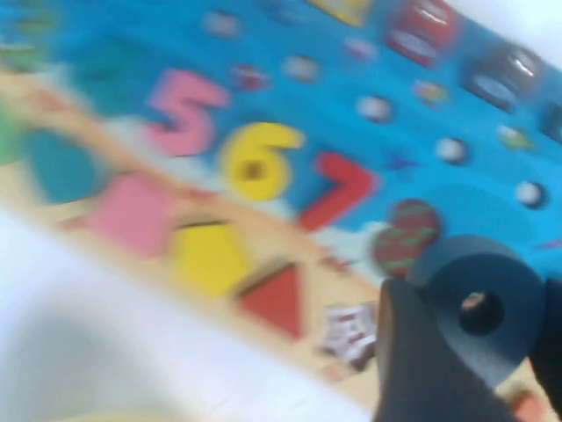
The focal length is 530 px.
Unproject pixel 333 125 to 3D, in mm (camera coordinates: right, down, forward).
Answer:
(28, -43, 247)

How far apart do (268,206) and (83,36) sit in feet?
0.38

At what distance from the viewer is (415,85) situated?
0.801ft

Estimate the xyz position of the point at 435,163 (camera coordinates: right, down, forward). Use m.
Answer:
(0.074, -0.025, 0.246)

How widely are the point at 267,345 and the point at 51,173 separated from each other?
132mm

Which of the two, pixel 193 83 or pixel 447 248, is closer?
pixel 447 248

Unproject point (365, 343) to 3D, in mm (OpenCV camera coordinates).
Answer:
(44, 60, 254)

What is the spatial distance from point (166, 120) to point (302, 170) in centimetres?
6.8

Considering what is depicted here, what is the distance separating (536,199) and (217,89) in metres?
0.15

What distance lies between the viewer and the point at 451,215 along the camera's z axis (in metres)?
0.25

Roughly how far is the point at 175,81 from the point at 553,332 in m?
0.20

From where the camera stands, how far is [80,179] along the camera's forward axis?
253 millimetres

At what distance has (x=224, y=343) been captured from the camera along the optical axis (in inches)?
10.22

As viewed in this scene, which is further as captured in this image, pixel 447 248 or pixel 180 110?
pixel 180 110

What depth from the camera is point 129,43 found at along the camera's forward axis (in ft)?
0.82

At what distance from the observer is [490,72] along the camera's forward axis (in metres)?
0.24

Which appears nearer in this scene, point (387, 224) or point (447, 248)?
point (447, 248)

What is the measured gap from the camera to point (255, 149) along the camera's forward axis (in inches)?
9.82

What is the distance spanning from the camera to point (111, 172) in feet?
0.83

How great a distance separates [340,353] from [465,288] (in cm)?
14.9

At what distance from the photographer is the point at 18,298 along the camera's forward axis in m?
0.27
